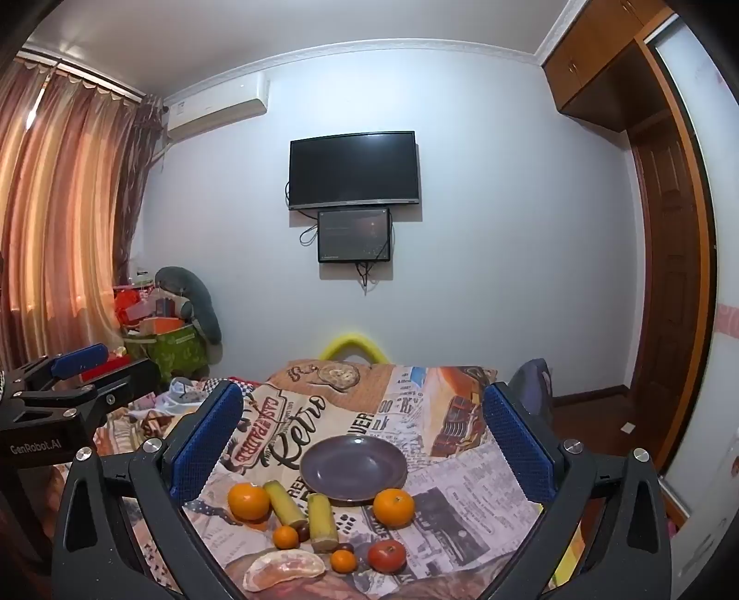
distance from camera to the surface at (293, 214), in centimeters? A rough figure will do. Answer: 159 cm
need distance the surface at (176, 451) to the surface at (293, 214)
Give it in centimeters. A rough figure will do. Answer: 166 cm
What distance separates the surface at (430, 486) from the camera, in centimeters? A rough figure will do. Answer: 42 cm
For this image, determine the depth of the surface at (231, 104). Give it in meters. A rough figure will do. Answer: 1.39 m
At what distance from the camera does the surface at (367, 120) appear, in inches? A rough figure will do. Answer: 57 in
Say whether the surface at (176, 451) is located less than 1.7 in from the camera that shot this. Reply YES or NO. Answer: NO
